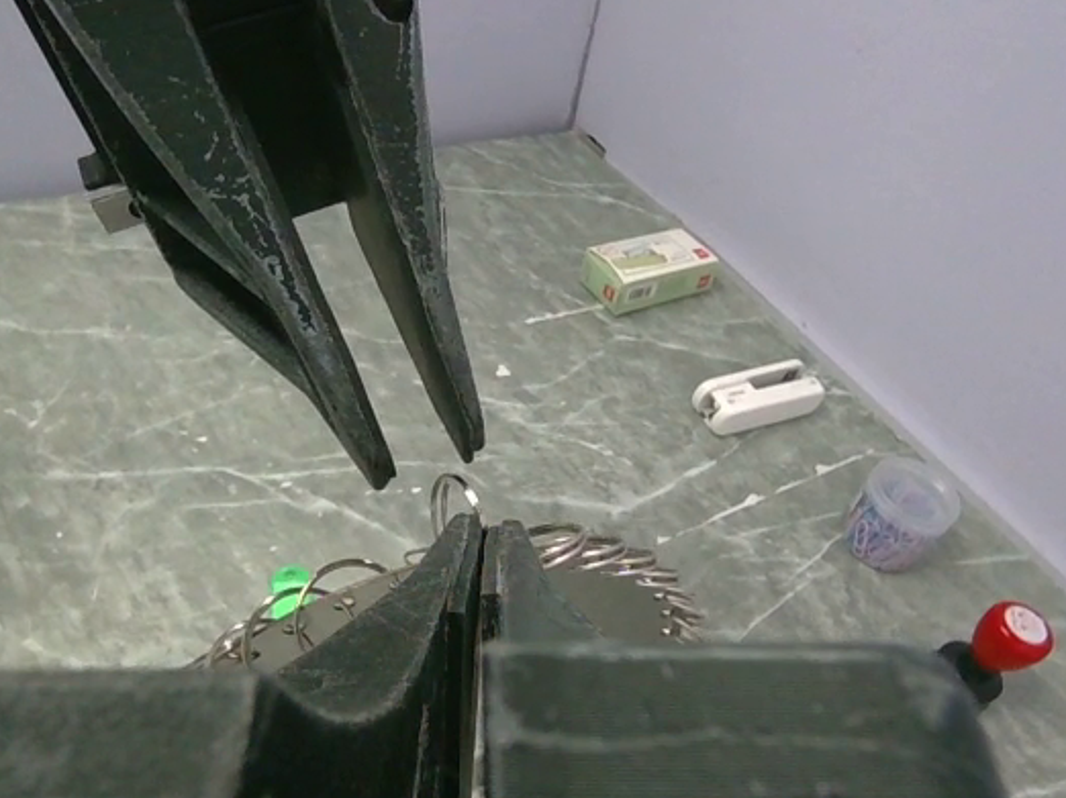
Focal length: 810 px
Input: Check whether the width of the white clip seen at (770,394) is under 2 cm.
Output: No.
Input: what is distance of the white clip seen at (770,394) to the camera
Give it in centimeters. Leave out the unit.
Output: 60.7
